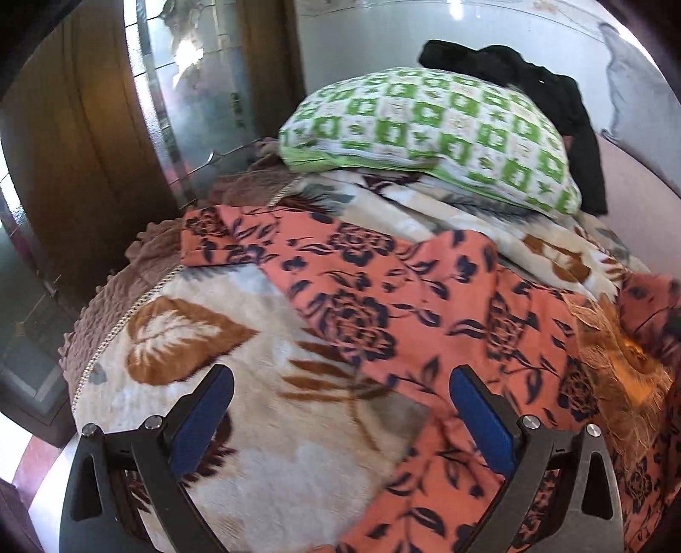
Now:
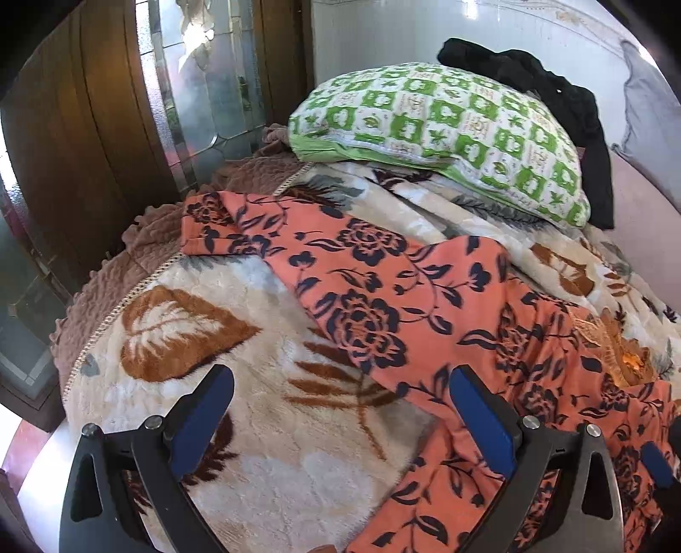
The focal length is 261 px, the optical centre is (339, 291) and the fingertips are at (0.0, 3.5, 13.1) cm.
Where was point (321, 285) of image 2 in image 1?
[313, 287]
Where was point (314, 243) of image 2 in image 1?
[305, 249]
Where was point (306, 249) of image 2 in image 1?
[298, 255]
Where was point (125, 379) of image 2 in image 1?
[131, 384]
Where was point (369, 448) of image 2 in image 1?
[362, 439]
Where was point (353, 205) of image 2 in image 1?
[343, 211]
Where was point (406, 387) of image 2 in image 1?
[395, 379]
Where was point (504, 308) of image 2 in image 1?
[493, 297]
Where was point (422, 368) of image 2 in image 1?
[411, 360]
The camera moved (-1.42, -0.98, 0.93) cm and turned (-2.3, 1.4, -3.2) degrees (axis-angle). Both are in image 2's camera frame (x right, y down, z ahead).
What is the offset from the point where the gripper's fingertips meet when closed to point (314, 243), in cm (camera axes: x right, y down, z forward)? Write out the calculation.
In image 1: (305, 249)
Lens distortion: small
With the camera's turn undone = (305, 249) rotated by (2.3, -1.4, 3.2) degrees = (301, 236)
Disparity in x = 301 − 314 = -13 px
Pixels from centre = 301 − 339 = -38 px
Depth = (focal length × move right − pixels from centre × move ahead) ÷ disparity = (261 × (-1.42) − (-38) × 0.93) ÷ (-13) = (-370.62 − (-35.34)) ÷ (-13) = -335.28 ÷ (-13) = 25.8 cm
Right of the camera = (x − centre x) × depth ÷ focal length = (314 − 339) × 25.8 ÷ 261 = -2.5 cm
Down from the camera = (y − centre y) × depth ÷ focal length = (243 − 291) × 25.8 ÷ 261 = -4.7 cm
From the fingertips = (right, down, depth) − fingertips = (-2.5, -4.7, 25.8) − (0.0, 3.5, 13.1) = (-2.5, -8.2, 12.7) cm
Is that point where the fingertips would close? no
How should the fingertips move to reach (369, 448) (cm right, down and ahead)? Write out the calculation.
In image 1: (362, 439)
Lens distortion: too large to triangulate
Estimated depth ≈ 15.1 cm
Right of the camera ≈ 2.0 cm
Down from the camera ≈ 10.5 cm
From the fingertips = (right, down, depth) − fingertips = (2.0, 10.5, 15.1) − (0.0, 3.5, 13.1) = (2.0, 7.0, 2.0) cm
Is that point where the fingertips would close? no
